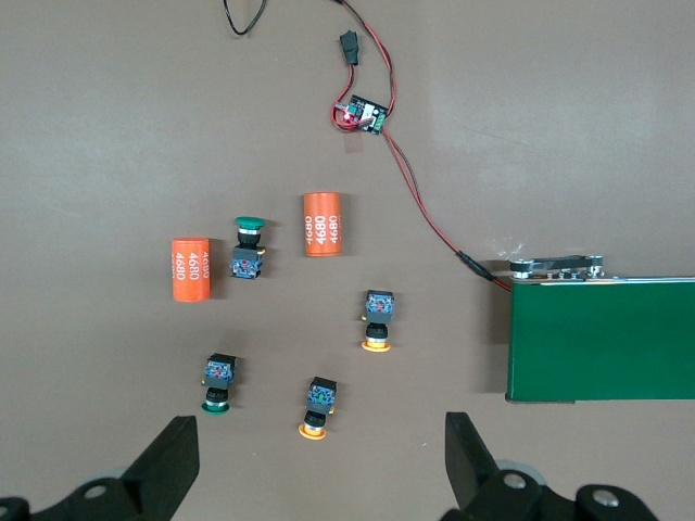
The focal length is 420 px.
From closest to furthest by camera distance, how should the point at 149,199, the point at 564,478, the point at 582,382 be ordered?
1. the point at 582,382
2. the point at 149,199
3. the point at 564,478

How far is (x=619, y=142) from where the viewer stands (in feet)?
1.75

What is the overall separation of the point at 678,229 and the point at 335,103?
0.48 meters

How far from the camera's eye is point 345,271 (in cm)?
57.4

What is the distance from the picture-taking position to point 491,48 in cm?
52.0

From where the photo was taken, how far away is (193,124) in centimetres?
54.8

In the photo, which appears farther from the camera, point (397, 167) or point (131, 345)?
point (131, 345)

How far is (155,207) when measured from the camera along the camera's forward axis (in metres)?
0.57

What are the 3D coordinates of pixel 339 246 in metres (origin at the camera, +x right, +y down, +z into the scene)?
(-0.015, -0.023, 0.536)

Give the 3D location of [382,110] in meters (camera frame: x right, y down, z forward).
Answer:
(0.040, -0.196, 0.529)

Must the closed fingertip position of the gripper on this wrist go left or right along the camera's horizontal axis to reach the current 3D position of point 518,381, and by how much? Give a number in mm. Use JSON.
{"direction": "right", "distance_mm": 217}

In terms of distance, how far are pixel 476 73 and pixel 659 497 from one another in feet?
2.15

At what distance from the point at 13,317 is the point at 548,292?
729mm

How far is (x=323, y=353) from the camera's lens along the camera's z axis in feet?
1.95

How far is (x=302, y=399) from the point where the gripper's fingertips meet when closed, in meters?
0.47

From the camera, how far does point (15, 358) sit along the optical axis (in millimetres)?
609

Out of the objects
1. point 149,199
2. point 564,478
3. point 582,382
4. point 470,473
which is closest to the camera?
point 470,473

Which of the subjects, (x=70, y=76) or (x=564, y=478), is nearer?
(x=70, y=76)

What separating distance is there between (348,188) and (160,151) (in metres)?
0.25

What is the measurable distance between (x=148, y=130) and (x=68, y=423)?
448 mm

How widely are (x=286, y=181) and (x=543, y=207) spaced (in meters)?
0.34

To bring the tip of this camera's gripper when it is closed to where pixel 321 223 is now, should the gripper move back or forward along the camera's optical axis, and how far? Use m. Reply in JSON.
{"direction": "forward", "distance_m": 0.359}

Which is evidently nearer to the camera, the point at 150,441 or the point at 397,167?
the point at 397,167

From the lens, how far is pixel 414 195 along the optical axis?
1.815 ft

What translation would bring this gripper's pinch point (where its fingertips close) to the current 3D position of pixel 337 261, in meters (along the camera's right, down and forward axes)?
(-0.008, -0.068, 0.408)

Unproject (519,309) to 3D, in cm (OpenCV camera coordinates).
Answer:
(20.3, 5.4, 50.6)

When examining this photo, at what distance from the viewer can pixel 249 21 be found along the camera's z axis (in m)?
0.53
